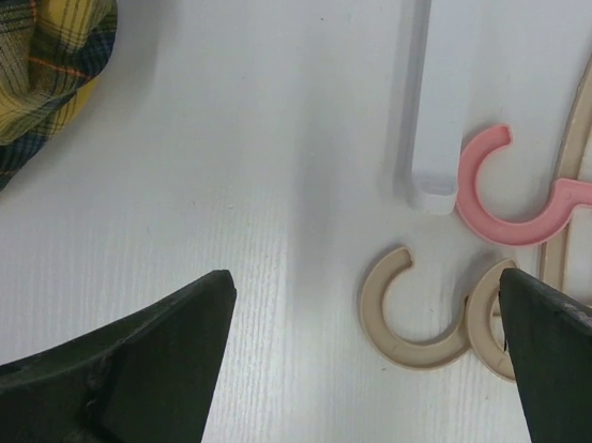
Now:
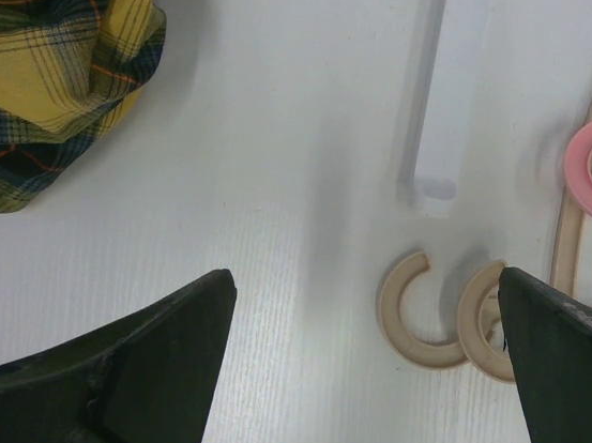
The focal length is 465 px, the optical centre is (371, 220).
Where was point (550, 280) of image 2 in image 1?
[541, 274]
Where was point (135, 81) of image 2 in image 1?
[84, 75]
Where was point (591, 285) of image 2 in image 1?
[583, 275]
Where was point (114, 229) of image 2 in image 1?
[76, 233]
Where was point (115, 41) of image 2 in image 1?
[57, 30]
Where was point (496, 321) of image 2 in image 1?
[484, 318]
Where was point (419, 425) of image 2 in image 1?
[407, 426]
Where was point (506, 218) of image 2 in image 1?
[494, 208]
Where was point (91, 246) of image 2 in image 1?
[53, 252]
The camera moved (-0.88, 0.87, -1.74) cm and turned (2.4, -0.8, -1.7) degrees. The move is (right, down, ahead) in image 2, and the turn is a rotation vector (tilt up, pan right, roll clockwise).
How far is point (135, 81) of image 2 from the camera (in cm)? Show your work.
In image 1: (84, 75)
Lens distortion: small
Without the rotation = (84, 75) rotated by (-2.4, 0.8, 1.7) degrees = (100, 89)
Parallax in x = 100 − 135 = -35 px
Pixels from centre = 100 − 371 = -271 px
Depth = (focal length × move right − pixels from centre × move ahead) ÷ parallax = (465 × (-0.88) − (-271) × (-1.74)) ÷ (-35) = (-409.2 − 471.54) ÷ (-35) = -880.74 ÷ (-35) = 25.2 cm
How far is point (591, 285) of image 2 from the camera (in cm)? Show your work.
In image 1: (583, 275)
Lens distortion: small
Without the rotation = (583, 275) rotated by (-2.4, 0.8, 1.7) degrees = (590, 302)
Parallax in y = 302 − 285 = 17 px
Pixels from centre = 302 − 220 = 82 px
Depth = (focal length × move down − pixels from centre × move ahead) ÷ parallax = (465 × 0.87 − 82 × (-1.74)) ÷ 17 = (404.55 − (-142.68)) ÷ 17 = 547.23 ÷ 17 = 32.2 cm
